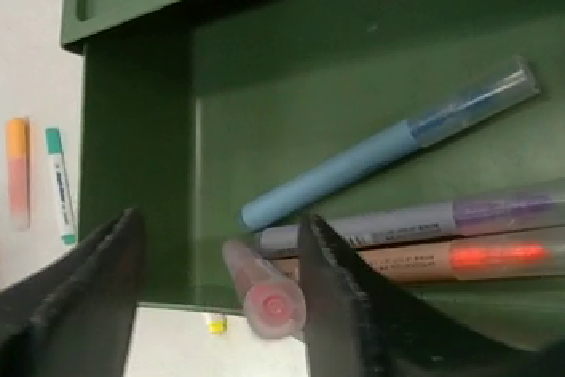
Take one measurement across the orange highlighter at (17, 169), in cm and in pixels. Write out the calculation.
True size ≈ 11.6 cm
Edges: (16, 118), (19, 229)
Apparent size = √((19 − 16)² + (229 − 118)²) = 111 px
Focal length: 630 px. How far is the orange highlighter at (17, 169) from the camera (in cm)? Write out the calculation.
Depth = focal length × true size / apparent size = 630 × 11.6 / 111 = 65.8 cm
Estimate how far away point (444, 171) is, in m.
0.200
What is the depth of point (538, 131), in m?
0.182
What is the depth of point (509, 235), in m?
0.179
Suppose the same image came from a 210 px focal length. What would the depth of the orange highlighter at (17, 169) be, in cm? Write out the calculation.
Depth = focal length × true size / apparent size = 210 × 11.6 / 111 = 21.9 cm
